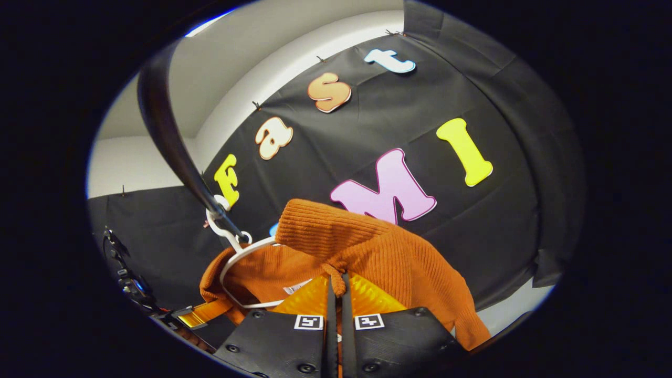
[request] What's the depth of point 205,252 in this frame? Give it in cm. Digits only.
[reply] 87.8
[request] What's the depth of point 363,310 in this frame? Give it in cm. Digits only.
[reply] 7.7
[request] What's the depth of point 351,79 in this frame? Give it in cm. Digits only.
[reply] 66.6
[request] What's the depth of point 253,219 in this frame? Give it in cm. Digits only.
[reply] 87.7
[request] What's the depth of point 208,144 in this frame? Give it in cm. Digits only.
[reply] 134.1
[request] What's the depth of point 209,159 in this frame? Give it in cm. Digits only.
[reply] 120.3
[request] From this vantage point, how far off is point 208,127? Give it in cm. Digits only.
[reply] 137.7
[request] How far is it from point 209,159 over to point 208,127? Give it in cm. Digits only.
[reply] 61.7
